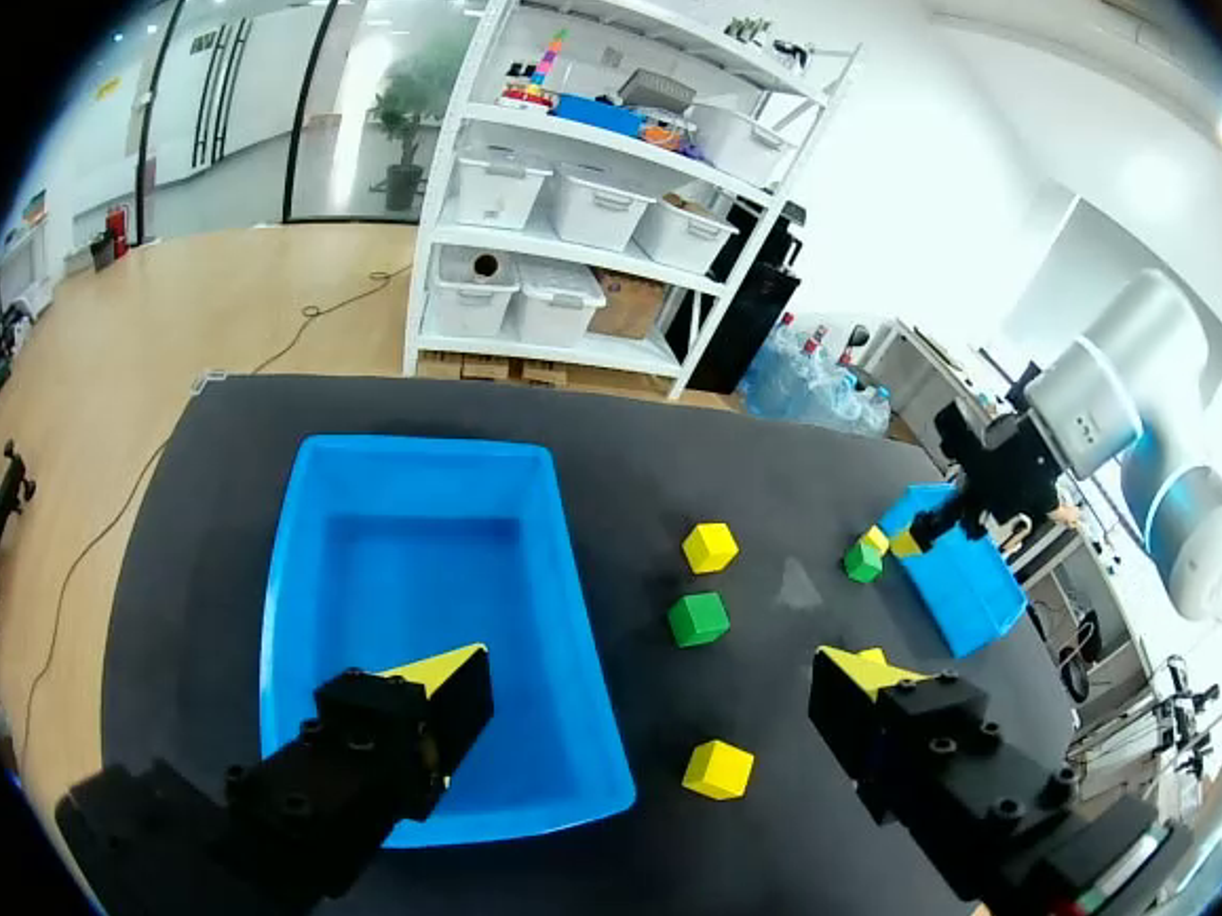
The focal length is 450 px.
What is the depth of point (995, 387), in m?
2.281
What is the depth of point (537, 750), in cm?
22.5
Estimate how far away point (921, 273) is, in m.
2.183
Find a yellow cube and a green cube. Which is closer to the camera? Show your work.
Yellow cube: at (720, 767), depth ≈ 23.1 cm
Green cube: at (697, 617), depth ≈ 30.4 cm
Comparison: 23.1 < 30.4
Closer: yellow cube
